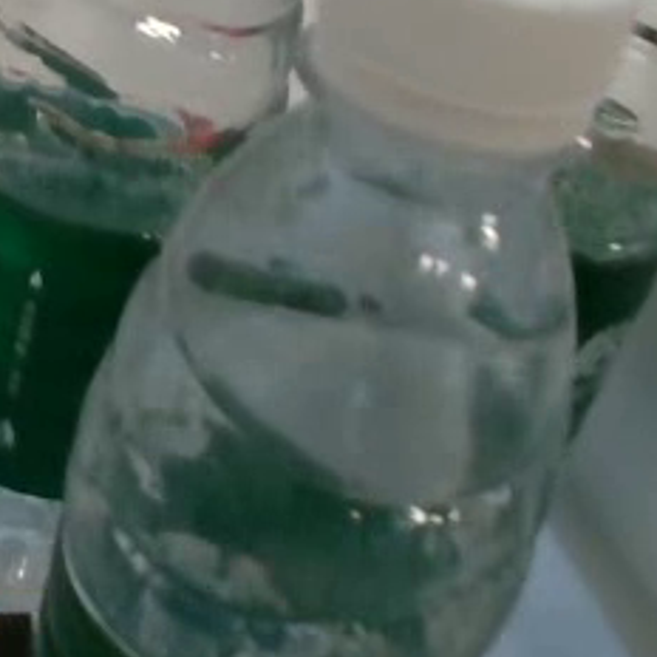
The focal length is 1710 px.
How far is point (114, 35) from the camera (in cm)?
27.4
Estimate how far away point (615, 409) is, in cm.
39.2
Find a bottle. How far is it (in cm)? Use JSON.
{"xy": [315, 448], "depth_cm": 19.1}
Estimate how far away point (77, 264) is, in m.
0.293
